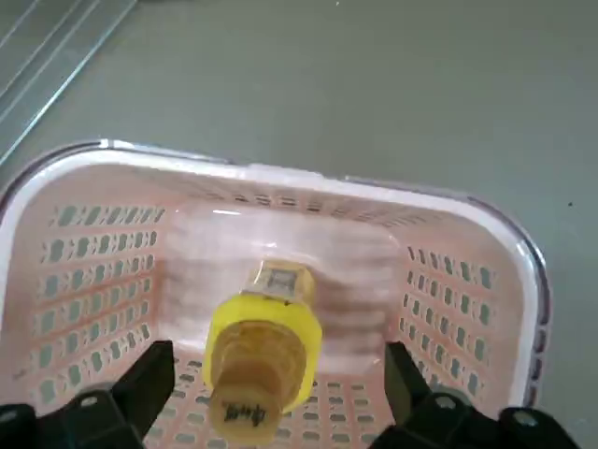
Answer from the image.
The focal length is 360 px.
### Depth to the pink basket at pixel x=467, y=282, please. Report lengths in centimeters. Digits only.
23.6

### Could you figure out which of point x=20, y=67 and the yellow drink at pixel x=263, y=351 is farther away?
point x=20, y=67

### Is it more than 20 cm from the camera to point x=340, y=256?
yes

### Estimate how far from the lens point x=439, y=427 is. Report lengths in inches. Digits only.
3.4

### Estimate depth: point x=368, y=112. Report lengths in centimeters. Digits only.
35.6

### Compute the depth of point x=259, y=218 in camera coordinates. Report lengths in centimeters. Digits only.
35.2

